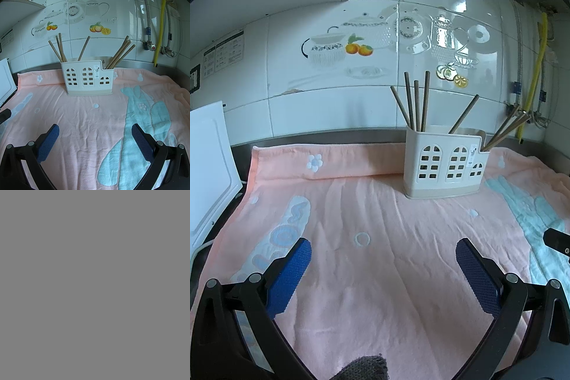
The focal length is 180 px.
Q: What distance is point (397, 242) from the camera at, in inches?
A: Maybe 10.7 in.
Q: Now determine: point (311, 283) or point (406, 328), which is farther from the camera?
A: Point (311, 283) is further.
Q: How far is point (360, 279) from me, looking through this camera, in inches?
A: Looks like 8.5 in.
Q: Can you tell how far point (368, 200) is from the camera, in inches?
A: It's about 14.4 in away.
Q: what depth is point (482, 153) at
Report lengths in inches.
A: Point (482, 153) sits about 13.3 in away.
